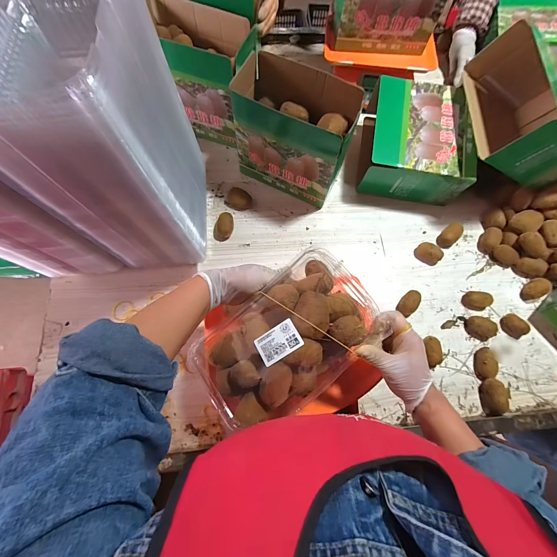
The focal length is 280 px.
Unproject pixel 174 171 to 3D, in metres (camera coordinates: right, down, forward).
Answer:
(-0.167, -0.171, 0.443)

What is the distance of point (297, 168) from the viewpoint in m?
0.617

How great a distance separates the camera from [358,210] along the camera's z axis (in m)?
0.719

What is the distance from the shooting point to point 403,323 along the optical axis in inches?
14.71

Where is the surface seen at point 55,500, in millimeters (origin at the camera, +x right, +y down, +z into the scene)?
(-139, 139, 174)

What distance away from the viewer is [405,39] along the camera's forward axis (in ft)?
2.337

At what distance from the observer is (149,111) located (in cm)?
36.6

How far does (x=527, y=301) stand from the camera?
65.5cm

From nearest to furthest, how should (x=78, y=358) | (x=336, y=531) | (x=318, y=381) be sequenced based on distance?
(x=336, y=531) < (x=78, y=358) < (x=318, y=381)

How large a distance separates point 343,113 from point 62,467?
0.677m

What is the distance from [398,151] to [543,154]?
0.955 feet

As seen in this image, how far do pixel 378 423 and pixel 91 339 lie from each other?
0.305 meters

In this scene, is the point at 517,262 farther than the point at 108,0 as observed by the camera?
Yes

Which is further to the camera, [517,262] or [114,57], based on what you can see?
[517,262]

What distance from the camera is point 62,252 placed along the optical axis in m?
0.490

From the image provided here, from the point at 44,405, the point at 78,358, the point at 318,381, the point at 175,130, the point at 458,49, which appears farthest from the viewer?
the point at 458,49

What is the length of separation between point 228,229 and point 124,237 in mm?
239

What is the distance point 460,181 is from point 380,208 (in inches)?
7.13

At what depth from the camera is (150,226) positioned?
45.8 cm

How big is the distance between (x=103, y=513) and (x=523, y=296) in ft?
2.776

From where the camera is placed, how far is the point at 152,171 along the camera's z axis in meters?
0.362

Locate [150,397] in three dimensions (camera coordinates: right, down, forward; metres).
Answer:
(-0.136, 0.127, 0.295)
